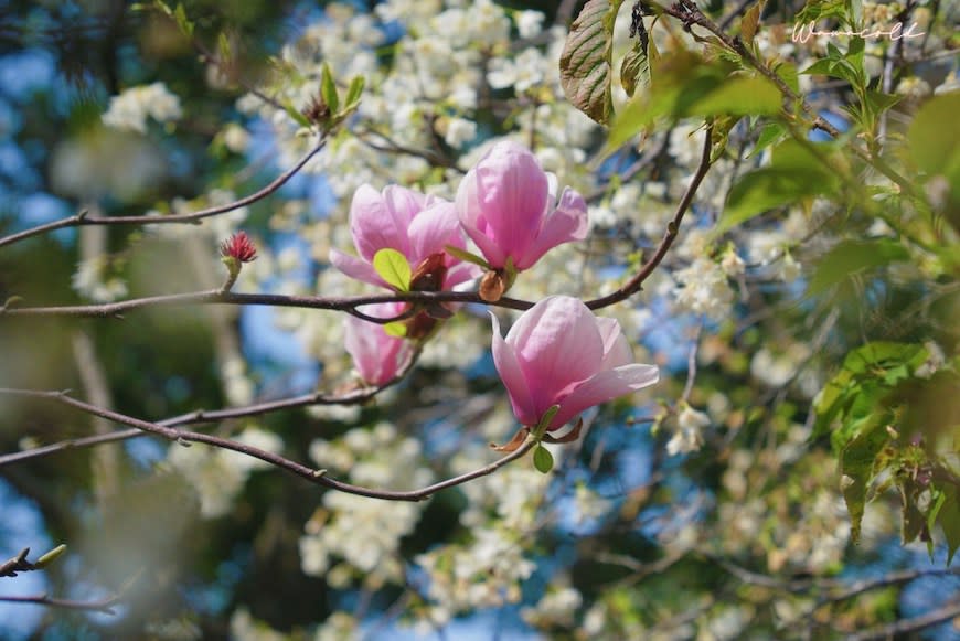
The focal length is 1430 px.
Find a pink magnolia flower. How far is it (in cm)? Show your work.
Location: (564, 362)
Edge pixels: (493, 358), (654, 366)
Span in pixels = sqrt((654 - 493)**2 + (366 - 358)**2) = 161 px
Physical span ~ 8.0 cm
Depth = focal length * physical span / span in pixels = 1430 * 8.0 / 161 = 71.1 cm
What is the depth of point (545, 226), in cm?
74.5
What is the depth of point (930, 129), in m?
0.54
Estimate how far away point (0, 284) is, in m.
0.88
